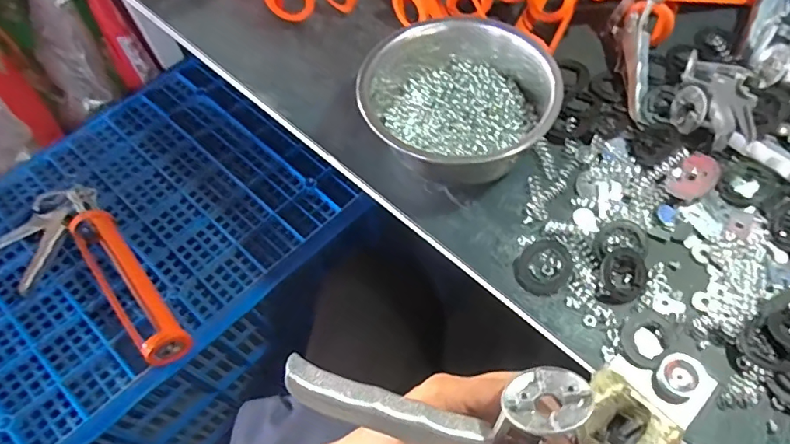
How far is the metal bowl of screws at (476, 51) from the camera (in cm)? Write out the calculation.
Opposite edges: (356, 98), (563, 98)
True size ≈ 20.3 cm
Size in the image = 563 - 356 = 207 px
Focal length ≈ 500 px
Distance = focal length × true size / size in the image = 500 × 20.3 / 207 = 49.0 cm
